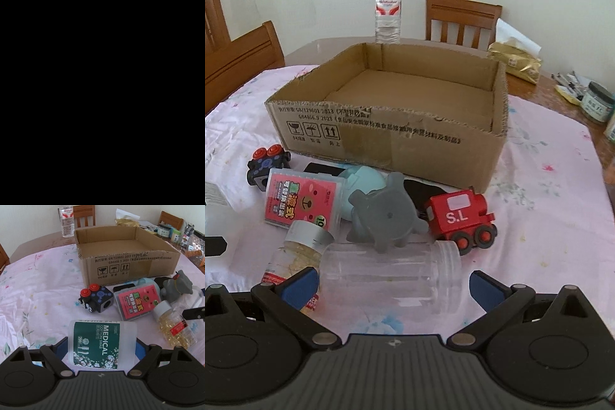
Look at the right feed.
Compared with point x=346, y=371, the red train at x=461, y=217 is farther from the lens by 0.135 metres.
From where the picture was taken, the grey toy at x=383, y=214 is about 0.140 metres away.
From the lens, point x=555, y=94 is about 0.423 metres away.
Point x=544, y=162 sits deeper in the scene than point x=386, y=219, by 0.133 metres.
